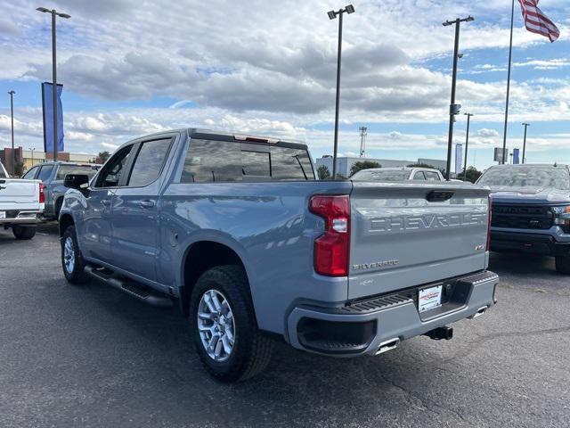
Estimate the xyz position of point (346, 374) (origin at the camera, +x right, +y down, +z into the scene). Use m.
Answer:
(0.48, 1.24, 3.77)

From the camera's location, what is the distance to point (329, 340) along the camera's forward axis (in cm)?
287

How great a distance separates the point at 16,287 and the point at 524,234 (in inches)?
292

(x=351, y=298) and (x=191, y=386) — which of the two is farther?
(x=191, y=386)

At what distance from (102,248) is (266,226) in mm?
3084

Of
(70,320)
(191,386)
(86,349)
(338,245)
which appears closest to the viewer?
(338,245)

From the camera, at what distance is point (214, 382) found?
3.59m

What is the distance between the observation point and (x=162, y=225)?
4230mm

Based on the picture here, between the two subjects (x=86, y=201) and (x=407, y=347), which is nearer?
(x=407, y=347)

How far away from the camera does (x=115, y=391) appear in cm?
342

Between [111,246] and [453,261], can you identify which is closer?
[453,261]

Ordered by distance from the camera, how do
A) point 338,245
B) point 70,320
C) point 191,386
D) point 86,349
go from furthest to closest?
point 70,320
point 86,349
point 191,386
point 338,245

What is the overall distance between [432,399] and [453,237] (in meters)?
1.16

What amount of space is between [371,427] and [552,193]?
633 centimetres

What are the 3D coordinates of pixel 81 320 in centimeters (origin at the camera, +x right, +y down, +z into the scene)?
(-212, 111, 506)

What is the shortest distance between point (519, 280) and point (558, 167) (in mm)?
3274

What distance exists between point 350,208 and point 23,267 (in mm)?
7038

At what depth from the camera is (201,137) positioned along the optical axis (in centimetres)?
447

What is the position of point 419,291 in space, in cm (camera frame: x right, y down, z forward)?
(91, 52, 328)

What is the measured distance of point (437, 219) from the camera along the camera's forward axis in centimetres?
340

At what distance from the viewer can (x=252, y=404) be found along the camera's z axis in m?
3.26

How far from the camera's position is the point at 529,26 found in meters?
17.4

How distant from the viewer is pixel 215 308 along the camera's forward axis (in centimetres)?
364
